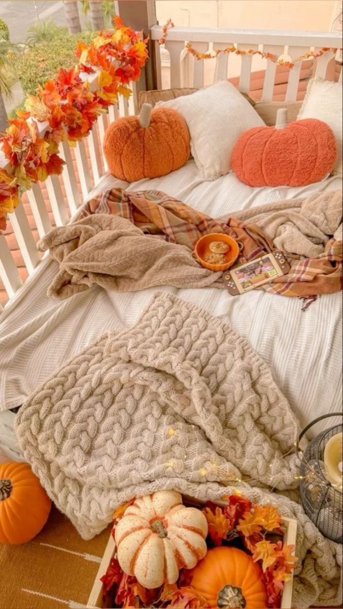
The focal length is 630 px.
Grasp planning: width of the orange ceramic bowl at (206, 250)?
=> 0.15m.
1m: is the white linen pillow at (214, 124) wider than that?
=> No.
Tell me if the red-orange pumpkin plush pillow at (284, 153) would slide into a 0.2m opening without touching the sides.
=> No.
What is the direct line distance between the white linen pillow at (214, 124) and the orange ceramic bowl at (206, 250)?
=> 0.63m.
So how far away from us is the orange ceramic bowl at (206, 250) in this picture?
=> 2.11m.
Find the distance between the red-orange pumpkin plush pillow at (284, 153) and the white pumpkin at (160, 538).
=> 1.38m.
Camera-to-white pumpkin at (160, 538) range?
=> 1.57m.
